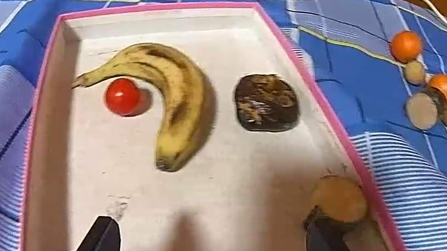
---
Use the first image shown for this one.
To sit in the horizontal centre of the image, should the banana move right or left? right
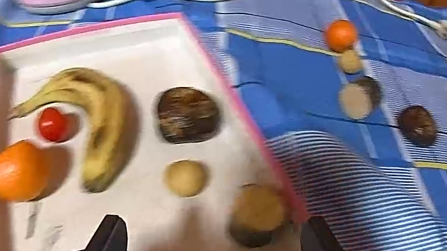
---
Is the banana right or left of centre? left
